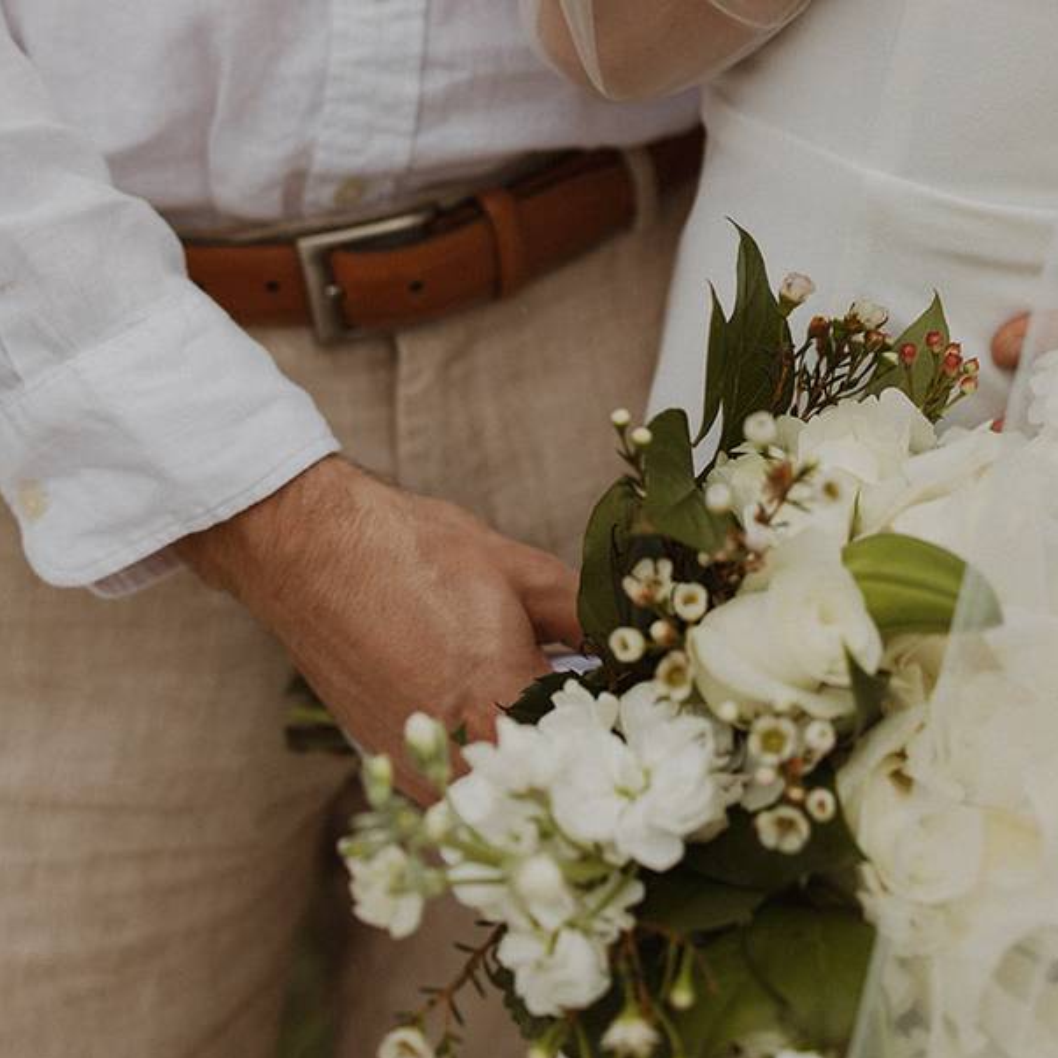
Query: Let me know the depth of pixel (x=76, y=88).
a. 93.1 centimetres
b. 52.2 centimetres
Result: a.
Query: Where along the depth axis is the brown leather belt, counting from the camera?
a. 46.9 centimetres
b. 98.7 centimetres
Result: b.
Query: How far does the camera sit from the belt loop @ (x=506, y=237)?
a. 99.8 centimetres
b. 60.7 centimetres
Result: a.
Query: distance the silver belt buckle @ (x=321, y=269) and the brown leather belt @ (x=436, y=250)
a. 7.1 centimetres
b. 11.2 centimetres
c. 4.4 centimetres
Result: c.
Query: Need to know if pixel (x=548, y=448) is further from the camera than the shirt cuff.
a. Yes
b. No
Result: a.
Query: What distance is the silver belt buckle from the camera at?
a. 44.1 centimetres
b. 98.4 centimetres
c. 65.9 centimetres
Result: b.
